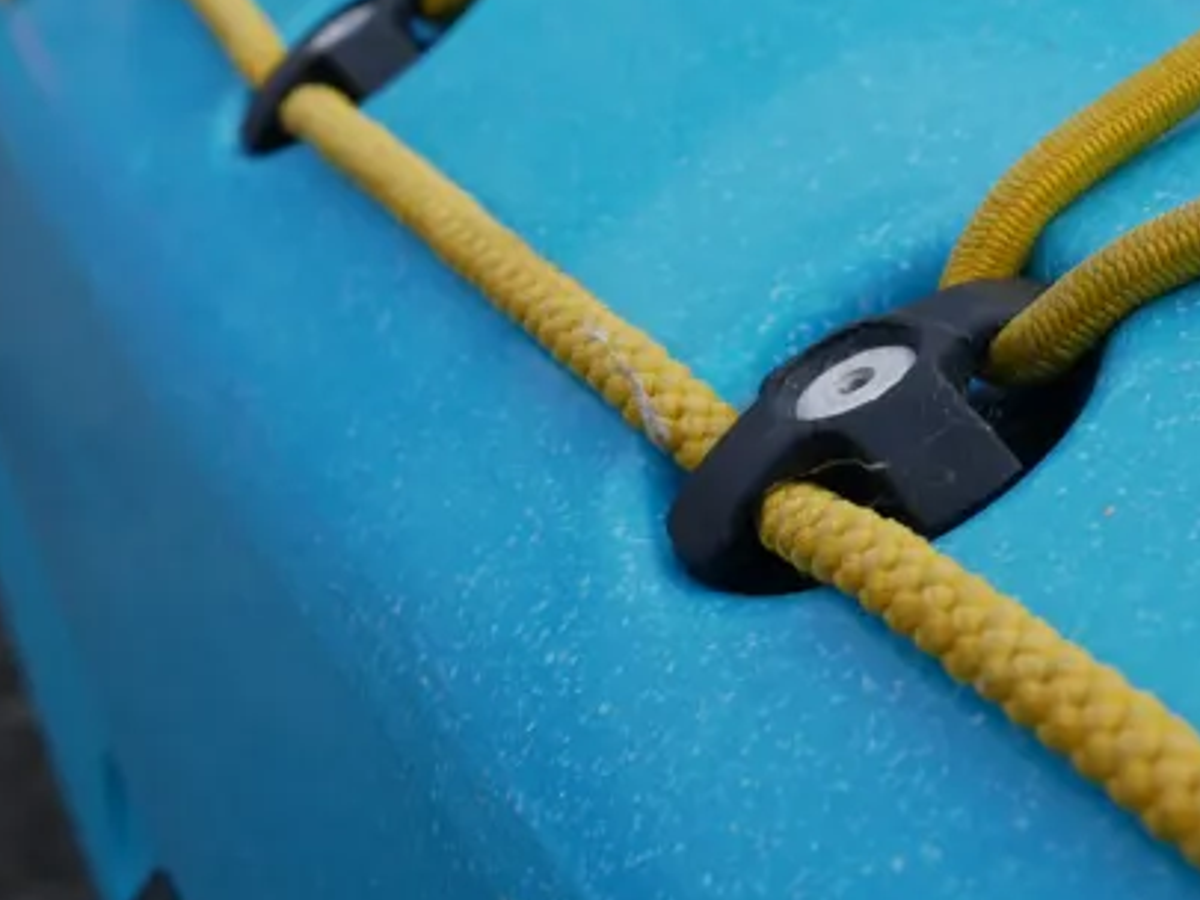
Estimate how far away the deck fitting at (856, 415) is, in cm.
24.8
